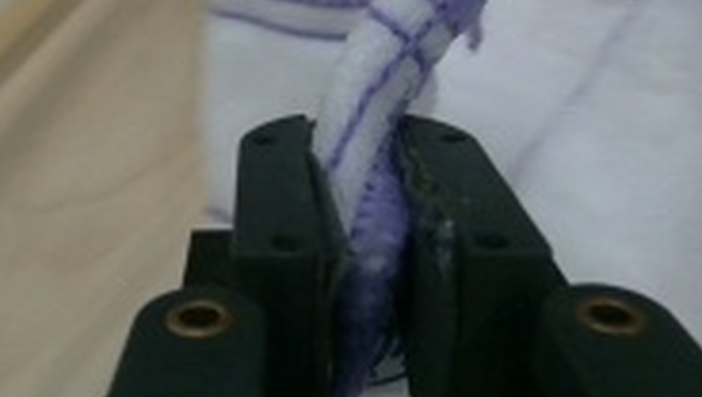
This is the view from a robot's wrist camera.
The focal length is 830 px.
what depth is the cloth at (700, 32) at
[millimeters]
170 mm

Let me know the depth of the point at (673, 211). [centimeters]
15.1 cm

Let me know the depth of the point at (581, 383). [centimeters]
6.5 cm

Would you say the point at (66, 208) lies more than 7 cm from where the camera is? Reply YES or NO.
YES

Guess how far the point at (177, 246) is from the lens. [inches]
6.0 in

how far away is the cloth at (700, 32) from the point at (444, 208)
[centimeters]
11.0 cm

